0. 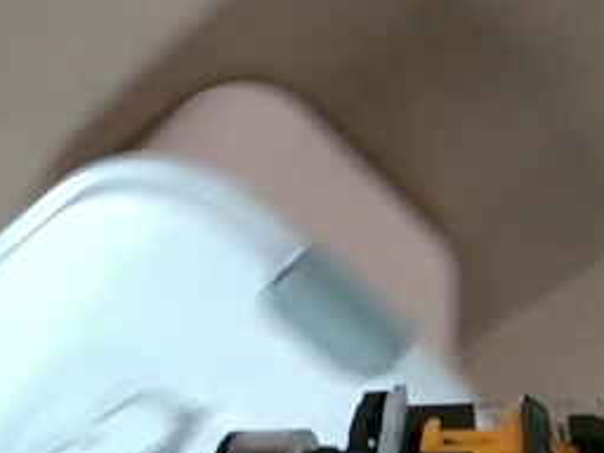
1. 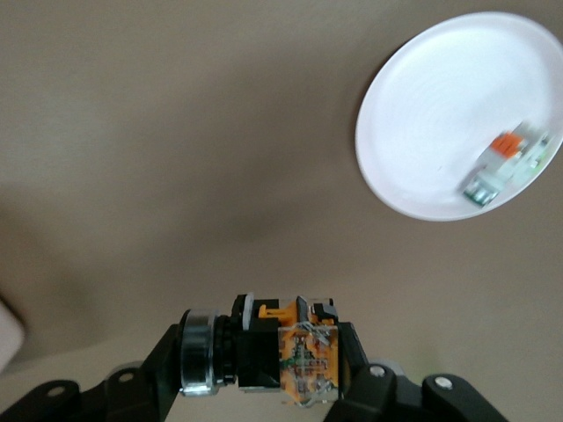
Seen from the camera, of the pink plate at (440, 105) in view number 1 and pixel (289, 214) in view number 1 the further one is pixel (289, 214) in view number 1.
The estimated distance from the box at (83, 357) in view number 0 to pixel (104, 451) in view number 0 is 6.2cm.
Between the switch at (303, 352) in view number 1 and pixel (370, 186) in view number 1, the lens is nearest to the switch at (303, 352) in view number 1.
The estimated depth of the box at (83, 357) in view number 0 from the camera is 45.0cm.
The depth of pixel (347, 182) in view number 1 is 35.6cm.
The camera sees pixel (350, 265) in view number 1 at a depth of 40.7cm.
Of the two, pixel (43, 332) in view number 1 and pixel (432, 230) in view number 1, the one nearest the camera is pixel (432, 230) in view number 1.
